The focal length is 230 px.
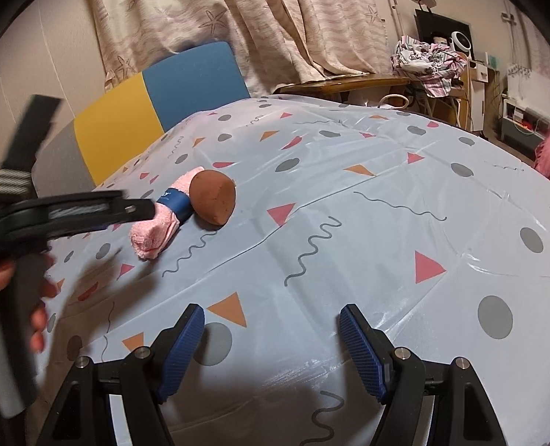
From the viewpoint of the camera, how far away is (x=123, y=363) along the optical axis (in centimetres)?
5.7

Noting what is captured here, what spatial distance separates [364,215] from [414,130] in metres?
0.239

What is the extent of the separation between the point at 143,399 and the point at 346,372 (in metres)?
0.093

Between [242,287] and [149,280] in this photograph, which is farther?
[149,280]

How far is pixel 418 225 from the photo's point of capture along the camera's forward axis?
155 millimetres

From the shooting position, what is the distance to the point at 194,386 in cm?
10.1

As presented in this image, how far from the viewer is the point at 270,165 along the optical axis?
28.6cm

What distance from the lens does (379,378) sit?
58mm

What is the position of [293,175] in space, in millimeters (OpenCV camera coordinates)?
(20, -54, 252)

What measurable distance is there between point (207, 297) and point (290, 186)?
140mm

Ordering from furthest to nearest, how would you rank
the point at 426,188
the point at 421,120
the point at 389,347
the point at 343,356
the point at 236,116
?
1. the point at 236,116
2. the point at 421,120
3. the point at 426,188
4. the point at 343,356
5. the point at 389,347

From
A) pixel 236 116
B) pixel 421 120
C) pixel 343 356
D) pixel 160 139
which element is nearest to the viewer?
pixel 343 356

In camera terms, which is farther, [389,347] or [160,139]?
[160,139]

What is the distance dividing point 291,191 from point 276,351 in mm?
157

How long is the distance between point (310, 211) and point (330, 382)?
14.0 cm

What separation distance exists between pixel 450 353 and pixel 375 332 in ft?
0.178

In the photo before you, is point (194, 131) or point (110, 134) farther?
point (110, 134)

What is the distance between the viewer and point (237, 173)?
0.969 feet

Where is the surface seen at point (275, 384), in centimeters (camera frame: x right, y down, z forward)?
(0.0, 8.3, 9.5)

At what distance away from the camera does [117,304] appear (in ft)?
0.560

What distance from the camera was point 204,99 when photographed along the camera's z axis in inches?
30.94

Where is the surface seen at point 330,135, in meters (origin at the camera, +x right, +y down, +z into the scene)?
(0.083, -0.133, 0.318)

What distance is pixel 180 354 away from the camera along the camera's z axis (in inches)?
2.99
